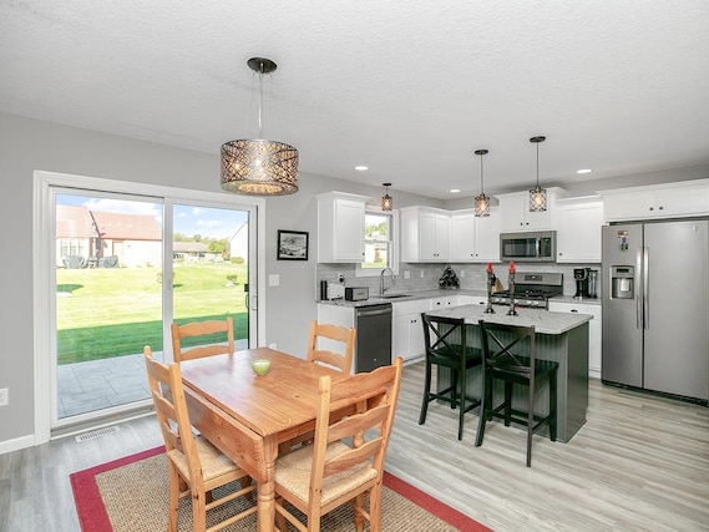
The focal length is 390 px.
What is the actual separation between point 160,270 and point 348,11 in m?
2.97

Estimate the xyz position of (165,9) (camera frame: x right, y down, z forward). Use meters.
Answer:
(-0.82, -1.12, 1.74)

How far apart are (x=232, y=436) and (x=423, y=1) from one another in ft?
6.67

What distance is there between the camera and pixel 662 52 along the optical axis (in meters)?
1.96

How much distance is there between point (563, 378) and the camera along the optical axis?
2985 mm

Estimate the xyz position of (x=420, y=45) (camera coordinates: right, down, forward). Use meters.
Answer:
(0.34, -1.11, 1.96)

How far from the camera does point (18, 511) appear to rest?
7.48 feet

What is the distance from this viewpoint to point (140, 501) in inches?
91.7

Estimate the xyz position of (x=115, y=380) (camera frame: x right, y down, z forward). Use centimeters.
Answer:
(-228, 110, 384)

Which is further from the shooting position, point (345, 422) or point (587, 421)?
point (587, 421)

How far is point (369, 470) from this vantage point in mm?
1813

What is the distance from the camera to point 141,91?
8.42 feet

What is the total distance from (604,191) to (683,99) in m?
2.12

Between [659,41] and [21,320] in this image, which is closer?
[659,41]

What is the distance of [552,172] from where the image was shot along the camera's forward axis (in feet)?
15.1

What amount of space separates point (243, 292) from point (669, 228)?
4482 mm

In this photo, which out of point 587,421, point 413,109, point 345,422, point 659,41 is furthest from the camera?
point 587,421

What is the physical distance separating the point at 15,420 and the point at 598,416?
15.6 feet

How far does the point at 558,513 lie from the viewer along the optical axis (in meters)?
2.13

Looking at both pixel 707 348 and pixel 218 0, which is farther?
pixel 707 348

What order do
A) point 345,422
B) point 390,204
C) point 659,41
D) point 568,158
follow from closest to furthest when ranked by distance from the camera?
point 345,422 < point 659,41 < point 568,158 < point 390,204

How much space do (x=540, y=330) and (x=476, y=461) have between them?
103 cm

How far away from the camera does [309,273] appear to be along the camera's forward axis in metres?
4.81
